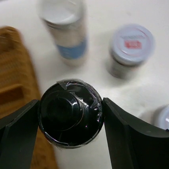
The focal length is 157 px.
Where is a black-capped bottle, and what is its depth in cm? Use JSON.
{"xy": [68, 116], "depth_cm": 11.3}
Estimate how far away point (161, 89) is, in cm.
29.8
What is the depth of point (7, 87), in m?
0.268
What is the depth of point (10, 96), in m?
0.293
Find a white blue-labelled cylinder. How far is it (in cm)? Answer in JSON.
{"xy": [63, 22], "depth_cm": 19.1}
